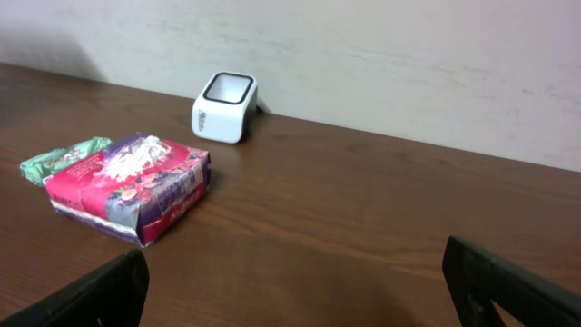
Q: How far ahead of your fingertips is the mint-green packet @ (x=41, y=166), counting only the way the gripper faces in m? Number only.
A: 0.231
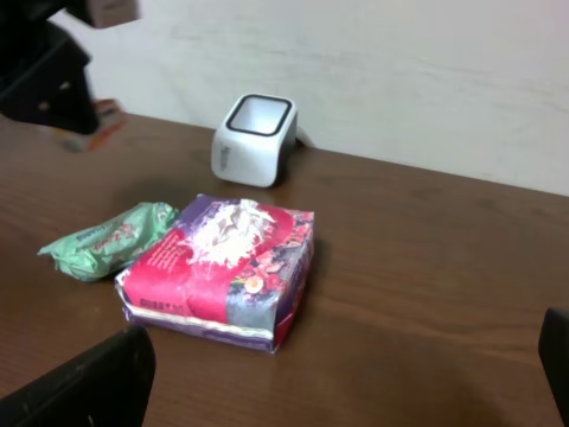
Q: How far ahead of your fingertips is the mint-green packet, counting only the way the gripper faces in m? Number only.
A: 0.194
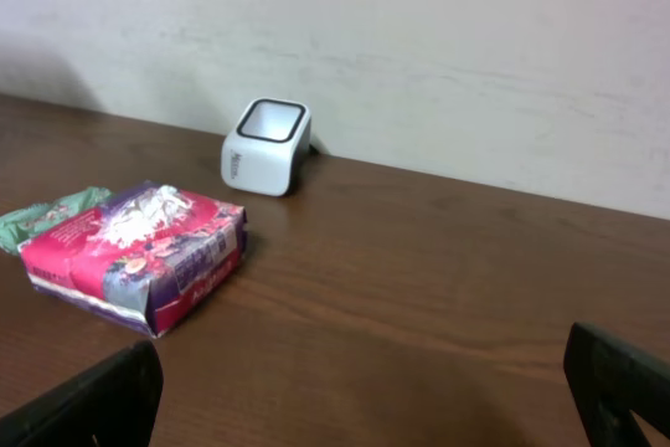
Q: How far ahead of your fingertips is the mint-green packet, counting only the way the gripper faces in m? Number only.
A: 0.237
